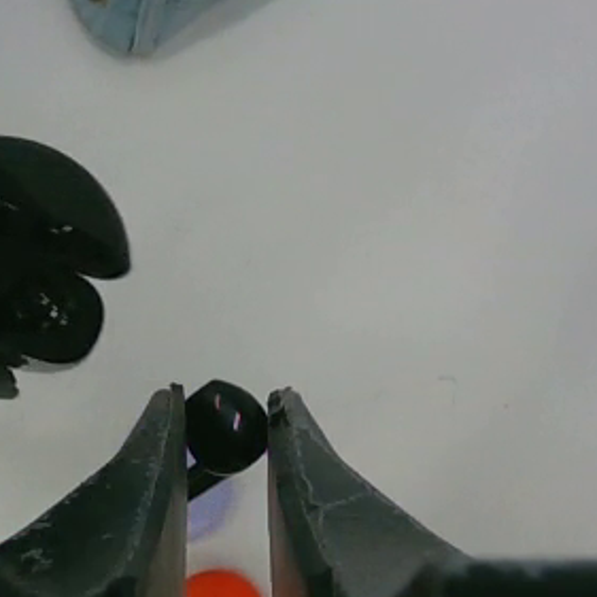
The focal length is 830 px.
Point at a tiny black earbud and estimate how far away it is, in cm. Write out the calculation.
Location: (226, 421)
Opposite edges: (225, 383), (228, 476)
Span in pixels = √((228 - 225)² + (476 - 383)²) = 93 px
Physical span ≈ 1.6 cm
Distance = focal length × physical span / span in pixels = 830 × 1.6 / 93 = 14.3 cm
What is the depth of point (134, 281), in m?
0.443
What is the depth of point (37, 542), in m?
0.082
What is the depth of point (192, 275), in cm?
44.8
